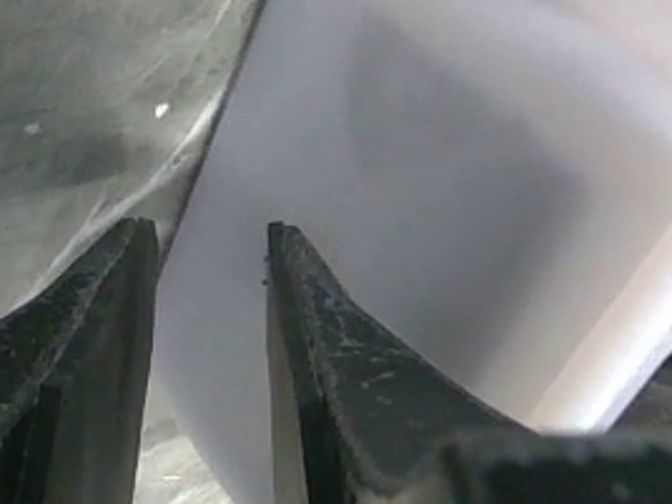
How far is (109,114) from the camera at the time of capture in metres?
0.147

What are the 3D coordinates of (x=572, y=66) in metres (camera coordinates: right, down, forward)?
(0.030, -0.024, 0.126)

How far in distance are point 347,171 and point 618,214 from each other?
0.140 ft

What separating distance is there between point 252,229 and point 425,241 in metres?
0.034

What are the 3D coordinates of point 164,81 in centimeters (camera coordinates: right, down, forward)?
(-2.7, -2.7, 15.0)

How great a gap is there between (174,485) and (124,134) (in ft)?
0.429

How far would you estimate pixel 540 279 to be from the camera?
13.3cm

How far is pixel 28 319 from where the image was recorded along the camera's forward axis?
0.103 meters

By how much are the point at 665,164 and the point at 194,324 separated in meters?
0.094

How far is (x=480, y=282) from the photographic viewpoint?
140 mm

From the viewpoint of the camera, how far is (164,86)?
151 millimetres

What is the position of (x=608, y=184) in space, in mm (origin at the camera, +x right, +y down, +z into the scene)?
(33, -9, 123)

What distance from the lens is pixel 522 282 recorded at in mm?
135

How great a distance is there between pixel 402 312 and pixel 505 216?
2.6 centimetres

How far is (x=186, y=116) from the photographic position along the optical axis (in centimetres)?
15.9

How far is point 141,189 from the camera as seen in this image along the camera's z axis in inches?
6.50

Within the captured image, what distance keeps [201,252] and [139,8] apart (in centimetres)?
5.3

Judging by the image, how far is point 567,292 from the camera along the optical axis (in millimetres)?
130
